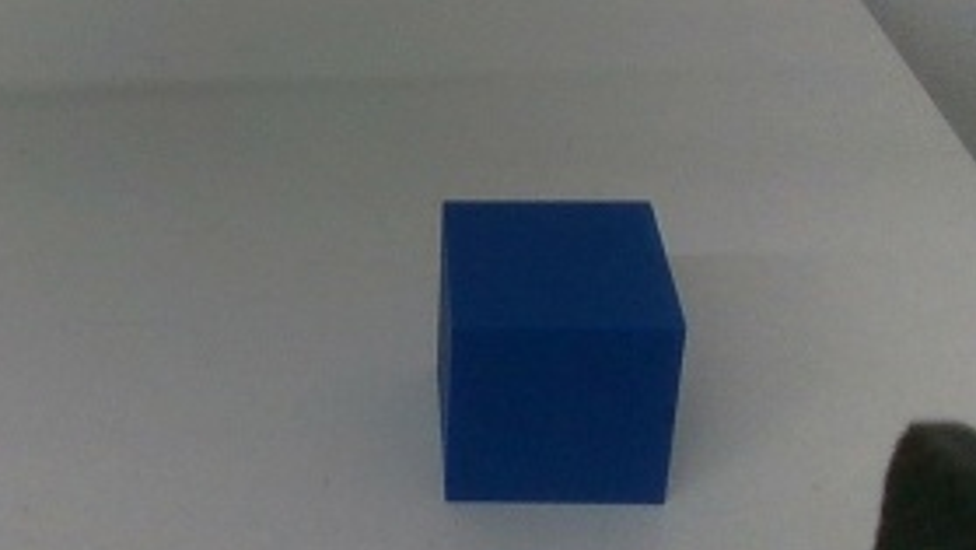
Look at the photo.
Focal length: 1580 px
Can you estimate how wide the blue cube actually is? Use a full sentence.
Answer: The width across the blue cube works out to 5.0 cm.
